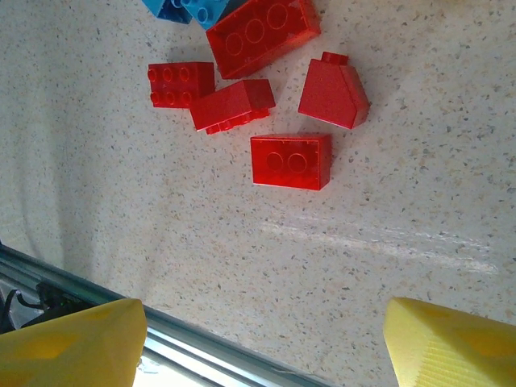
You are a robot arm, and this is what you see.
Counting pixel rows from the top of the image, which of the bigger red lego at [264, 30] or the small red lego at [287, 160] has the higher row index? the small red lego
Coming at the small red lego at [287, 160] from the side opposite the blue lego at [205, 15]: is that the left or right in the camera image? right
Would pushing the blue lego at [205, 15] to the right, as seen from the camera, move it toward the small red lego at [287, 160]? yes
